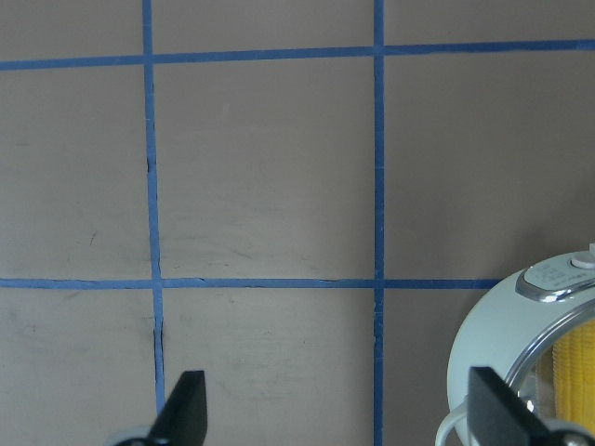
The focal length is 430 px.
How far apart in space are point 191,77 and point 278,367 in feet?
1.057

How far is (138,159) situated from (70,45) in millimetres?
141

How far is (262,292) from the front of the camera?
1.513 feet

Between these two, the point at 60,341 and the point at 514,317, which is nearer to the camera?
the point at 514,317

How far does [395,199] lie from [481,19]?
0.196 m

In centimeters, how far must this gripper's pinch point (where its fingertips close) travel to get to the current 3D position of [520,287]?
26.8

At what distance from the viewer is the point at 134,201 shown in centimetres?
46.4

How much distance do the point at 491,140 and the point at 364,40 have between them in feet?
0.534

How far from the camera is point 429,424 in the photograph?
458mm

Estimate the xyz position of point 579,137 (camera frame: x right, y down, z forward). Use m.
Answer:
(0.277, -0.084, 0.426)

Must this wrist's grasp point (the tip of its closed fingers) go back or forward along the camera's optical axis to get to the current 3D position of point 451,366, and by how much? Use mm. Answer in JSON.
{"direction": "forward", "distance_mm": 244}

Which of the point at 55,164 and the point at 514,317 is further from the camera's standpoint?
the point at 55,164

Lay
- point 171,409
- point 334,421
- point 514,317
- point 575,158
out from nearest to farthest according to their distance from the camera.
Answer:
point 171,409, point 514,317, point 575,158, point 334,421

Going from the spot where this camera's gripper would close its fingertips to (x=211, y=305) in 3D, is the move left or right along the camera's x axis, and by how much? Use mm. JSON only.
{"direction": "left", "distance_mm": 110}

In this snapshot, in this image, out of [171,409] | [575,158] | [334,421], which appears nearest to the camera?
[171,409]

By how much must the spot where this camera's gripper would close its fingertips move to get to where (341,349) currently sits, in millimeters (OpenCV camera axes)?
(31, 78, 299)

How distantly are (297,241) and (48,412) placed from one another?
0.349 m

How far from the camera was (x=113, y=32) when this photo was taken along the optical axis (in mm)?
452

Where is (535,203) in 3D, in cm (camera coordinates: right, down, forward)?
(23.7, -1.9, 43.4)

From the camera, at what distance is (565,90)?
424 mm

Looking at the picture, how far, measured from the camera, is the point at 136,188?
0.463 m

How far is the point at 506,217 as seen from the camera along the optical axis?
1.434ft

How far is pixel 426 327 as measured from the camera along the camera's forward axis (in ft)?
1.481

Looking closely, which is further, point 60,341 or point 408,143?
point 60,341

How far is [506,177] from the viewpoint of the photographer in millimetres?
434

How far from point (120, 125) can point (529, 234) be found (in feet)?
1.448

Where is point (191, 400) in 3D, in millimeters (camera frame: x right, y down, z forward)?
(-33, 53, 127)
